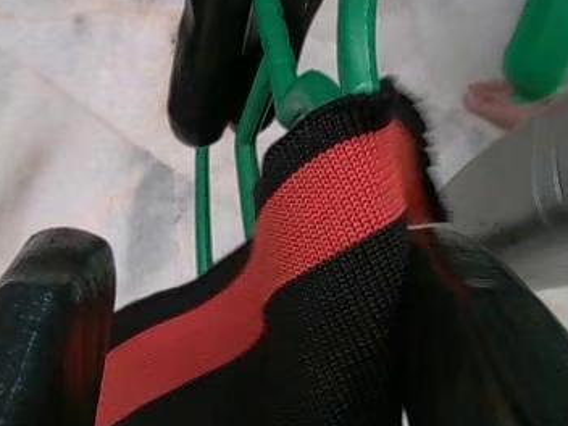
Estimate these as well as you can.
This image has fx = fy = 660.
1. What's the camera's distance to the point at (254,333) in cm? Tell me briefly.
About 9.2 cm from the camera.
2. What's the camera's distance to the point at (396,108) in cm? Tell me briefly.
About 8.4 cm from the camera.
3. What's the camera's distance to the point at (539,370) in cm? Tell me briefly.
About 6.6 cm from the camera.
4. What's the camera's distance to the point at (173,336) in cm? Tell me briefly.
About 11.7 cm from the camera.
